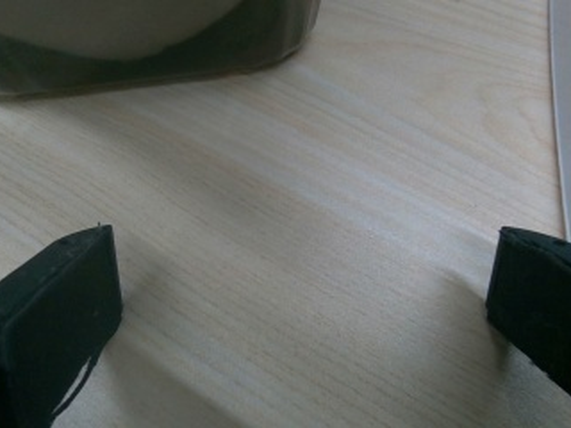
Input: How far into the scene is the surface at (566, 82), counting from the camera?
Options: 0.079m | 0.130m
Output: 0.130m
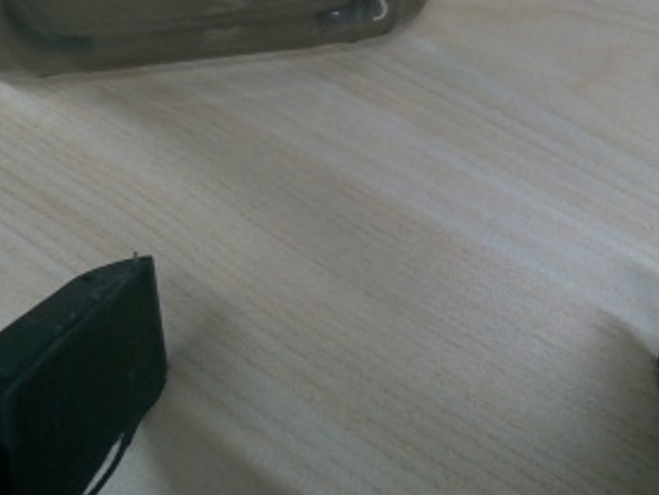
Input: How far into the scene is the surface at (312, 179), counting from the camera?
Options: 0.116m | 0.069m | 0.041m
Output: 0.116m
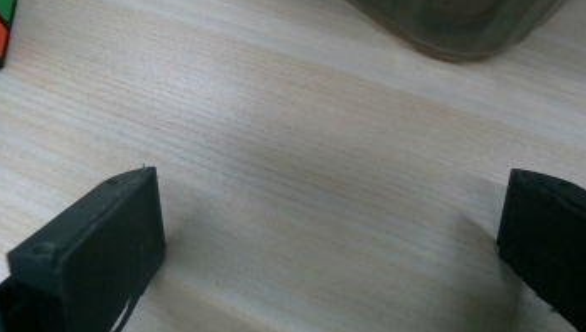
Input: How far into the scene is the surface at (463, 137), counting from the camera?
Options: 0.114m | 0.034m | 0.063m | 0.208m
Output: 0.114m
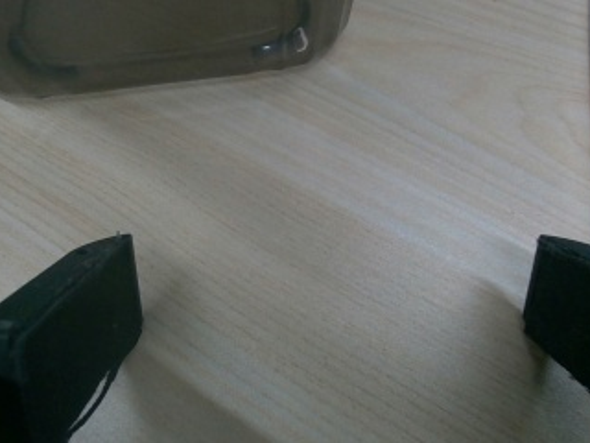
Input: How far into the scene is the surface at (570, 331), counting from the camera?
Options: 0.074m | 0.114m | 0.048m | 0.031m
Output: 0.074m
